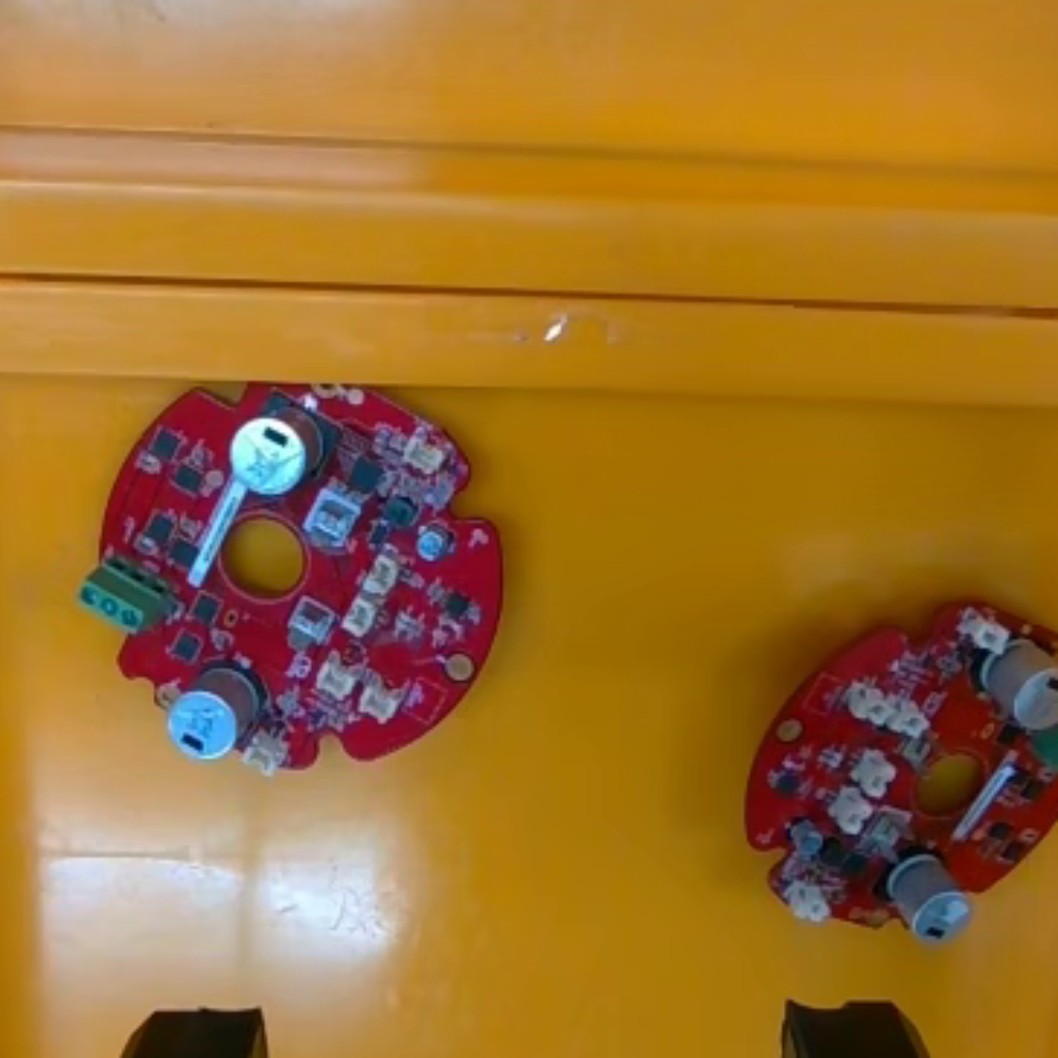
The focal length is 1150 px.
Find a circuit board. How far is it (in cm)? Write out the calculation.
Location: (388, 611)
Edge pixels: (128, 456), (472, 678)
Size in pixels = √((472 − 128)² + (678 − 456)²) = 409 px
Physical size ≈ 9.1 cm
Depth = focal length × physical size / size in pixels = 1150 × 9.1 / 409 = 25.6 cm
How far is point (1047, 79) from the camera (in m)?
0.238
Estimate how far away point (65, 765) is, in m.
0.279
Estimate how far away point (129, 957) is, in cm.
29.9
